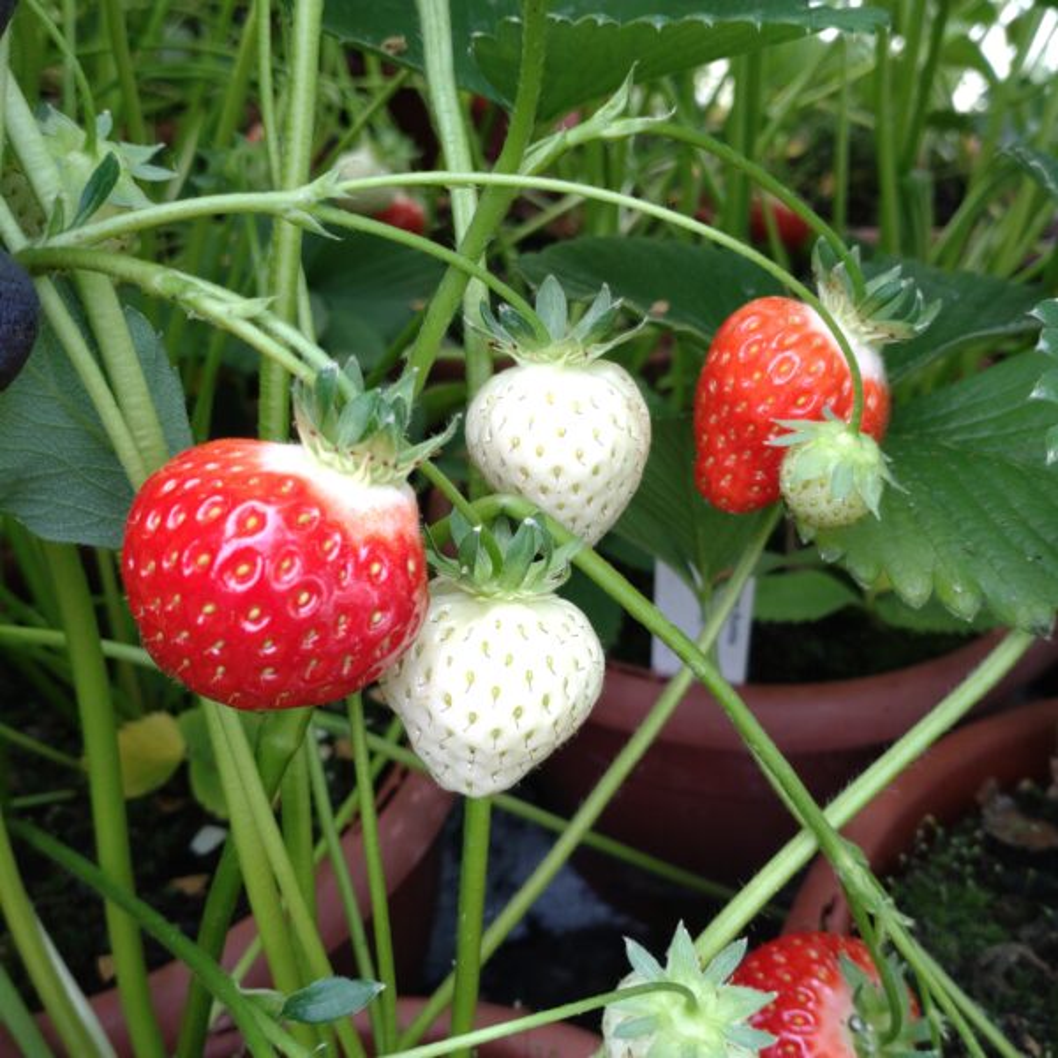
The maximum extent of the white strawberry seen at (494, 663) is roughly 1.4in.
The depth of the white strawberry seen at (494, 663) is 9.9in.
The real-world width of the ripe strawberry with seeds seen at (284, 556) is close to 1.4in.
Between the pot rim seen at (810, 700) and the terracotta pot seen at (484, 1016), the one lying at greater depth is the pot rim.
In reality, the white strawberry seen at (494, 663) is 1.0in wide.
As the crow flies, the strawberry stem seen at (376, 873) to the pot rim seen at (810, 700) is 5.3in.
